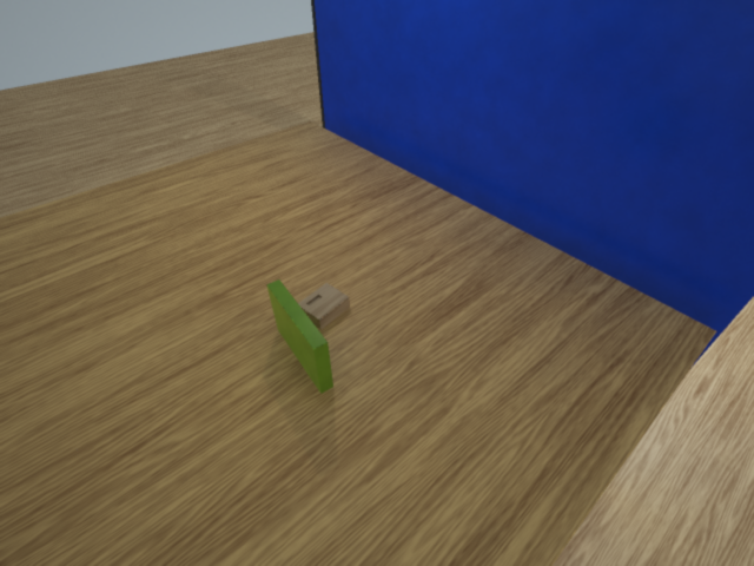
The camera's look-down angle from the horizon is 43 deg.
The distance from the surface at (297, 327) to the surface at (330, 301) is 15cm.
